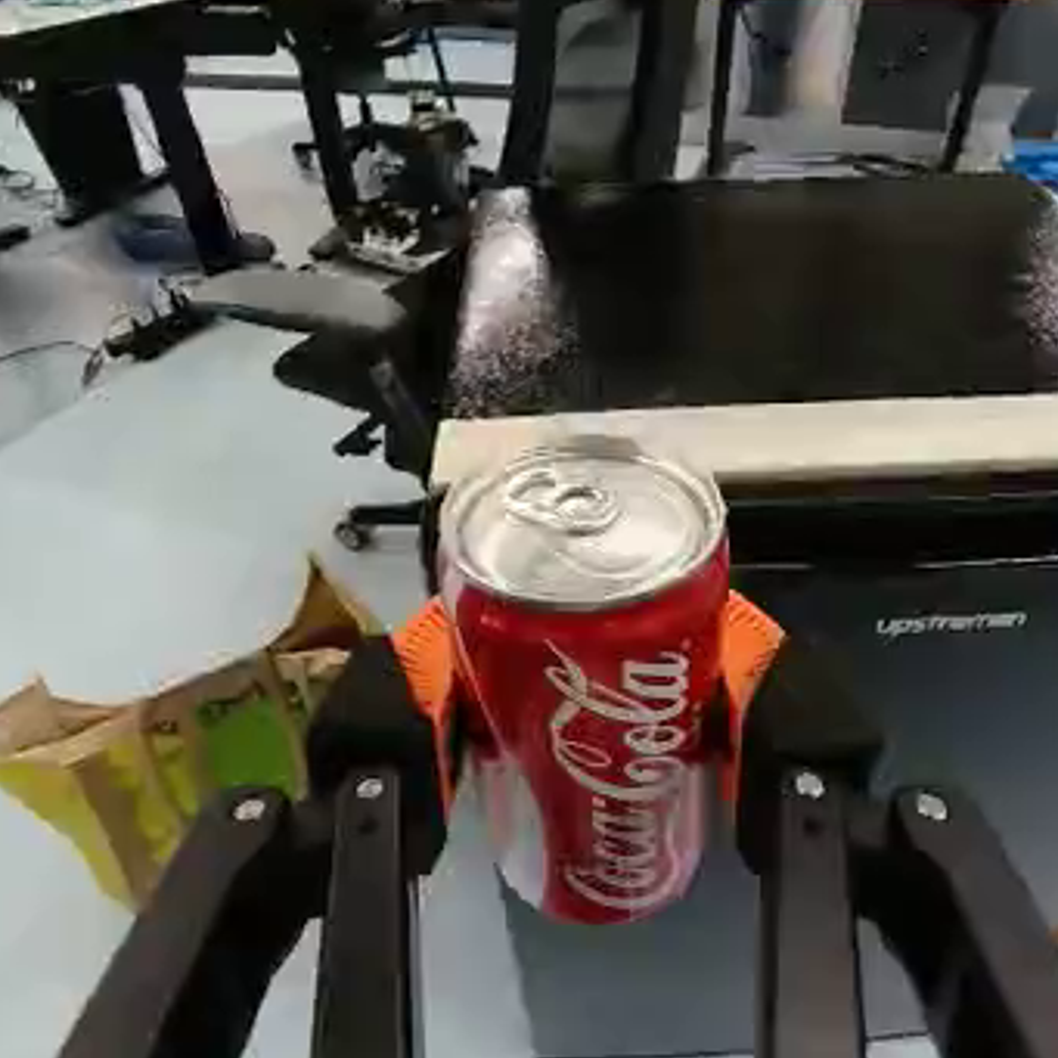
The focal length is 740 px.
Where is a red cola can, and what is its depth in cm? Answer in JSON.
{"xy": [587, 547], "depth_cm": 13.9}
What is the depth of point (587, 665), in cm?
13.3
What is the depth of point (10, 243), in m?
2.647
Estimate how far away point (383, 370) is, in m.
0.880
